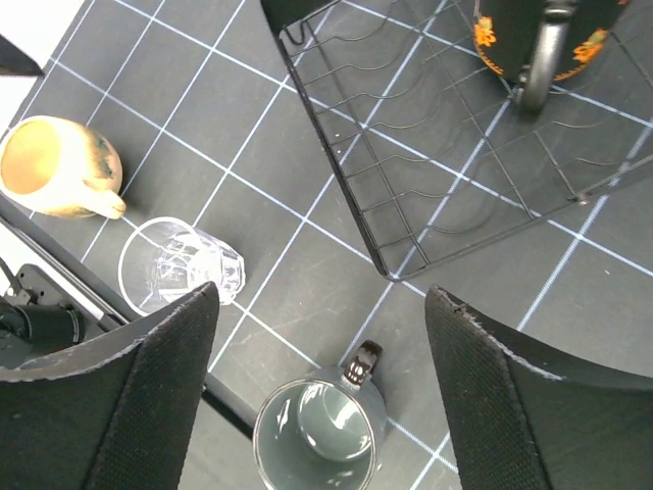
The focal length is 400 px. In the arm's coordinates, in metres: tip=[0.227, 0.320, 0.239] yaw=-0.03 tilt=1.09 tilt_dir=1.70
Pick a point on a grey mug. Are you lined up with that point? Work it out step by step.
Grey mug: at (316, 429)
Going straight down, the gripper lands at: (394, 309)
Gap right in the image ≈ -0.073 m
Gap up in the image ≈ -0.106 m
Image right, in the arm's axes = (cos(yaw), sin(yaw)) = (cos(-0.03), sin(-0.03)) = (1.000, -0.030)
Image up, in the arm's axes = (-sin(yaw), cos(yaw)) = (0.030, 1.000)
Move = gap right × image right + gap up × image up = -0.073 × (1.000, -0.030) + (-0.106) × (0.030, 1.000) = (-0.076, -0.104) m
Target = tip + move = (0.227, 0.320) + (-0.076, -0.104) = (0.151, 0.216) m
Length of the move = √((-0.076)² + (-0.104)²) = 0.129 m
Lined up (within 0.02 m)? 0.129 ≥ 0.02, so no
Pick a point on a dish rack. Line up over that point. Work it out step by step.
Dish rack: at (407, 184)
Going straight down, the gripper lands at: (394, 309)
Gap right in the image ≈ 0.016 m
Gap up in the image ≈ 0.115 m
Image right, in the arm's axes = (cos(yaw), sin(yaw)) = (cos(-0.03), sin(-0.03)) = (1.000, -0.030)
Image up, in the arm's axes = (-sin(yaw), cos(yaw)) = (0.030, 1.000)
Move = gap right × image right + gap up × image up = 0.016 × (1.000, -0.030) + 0.115 × (0.030, 1.000) = (0.019, 0.115) m
Target = tip + move = (0.227, 0.320) + (0.019, 0.115) = (0.246, 0.435) m
Length of the move = √(0.019² + 0.115²) = 0.117 m
Lined up before the move (within 0.02 m)? 0.117 ≥ 0.02, so no
